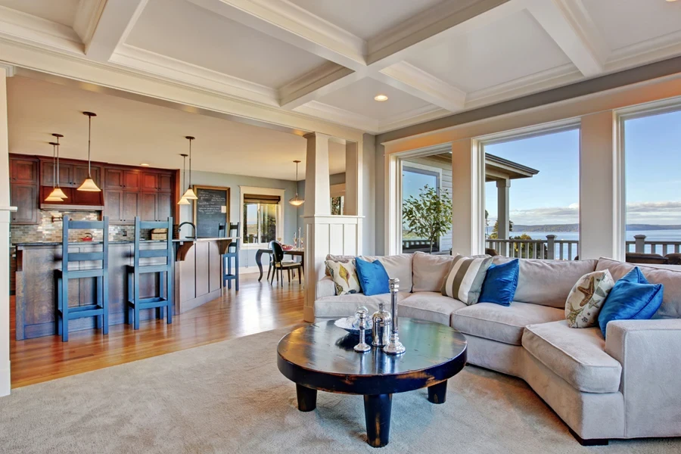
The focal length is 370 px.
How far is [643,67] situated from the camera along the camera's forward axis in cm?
299

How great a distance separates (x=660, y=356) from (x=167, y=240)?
468 cm

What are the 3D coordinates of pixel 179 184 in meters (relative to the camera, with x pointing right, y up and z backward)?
(-3.71, 0.99, -8.44)

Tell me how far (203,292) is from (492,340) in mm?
4193

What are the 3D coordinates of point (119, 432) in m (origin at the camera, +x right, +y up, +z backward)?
(-1.23, -1.15, -2.04)

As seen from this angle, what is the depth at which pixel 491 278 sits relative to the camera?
3260 mm

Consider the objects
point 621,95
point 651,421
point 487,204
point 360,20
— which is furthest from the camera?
point 487,204

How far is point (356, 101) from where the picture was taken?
414 centimetres

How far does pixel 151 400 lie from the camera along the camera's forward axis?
2398 mm

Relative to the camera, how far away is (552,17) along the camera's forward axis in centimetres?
228

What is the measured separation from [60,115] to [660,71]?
6272 mm

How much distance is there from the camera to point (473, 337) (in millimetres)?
2900

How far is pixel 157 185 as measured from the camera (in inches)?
331

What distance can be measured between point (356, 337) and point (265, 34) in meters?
2.25

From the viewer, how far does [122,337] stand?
3832 millimetres

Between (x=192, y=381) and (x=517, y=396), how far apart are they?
2.29 meters

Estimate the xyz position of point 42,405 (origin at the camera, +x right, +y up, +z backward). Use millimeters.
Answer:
(-1905, -1145, -2340)

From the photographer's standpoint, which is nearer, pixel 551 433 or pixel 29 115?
pixel 551 433

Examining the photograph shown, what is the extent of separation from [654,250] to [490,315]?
1.61 metres

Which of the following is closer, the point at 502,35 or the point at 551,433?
the point at 551,433

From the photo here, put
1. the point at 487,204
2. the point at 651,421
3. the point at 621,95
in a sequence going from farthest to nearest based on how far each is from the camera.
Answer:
1. the point at 487,204
2. the point at 621,95
3. the point at 651,421

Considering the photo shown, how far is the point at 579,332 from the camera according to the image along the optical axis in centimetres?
234

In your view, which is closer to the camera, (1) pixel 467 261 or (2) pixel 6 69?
(2) pixel 6 69
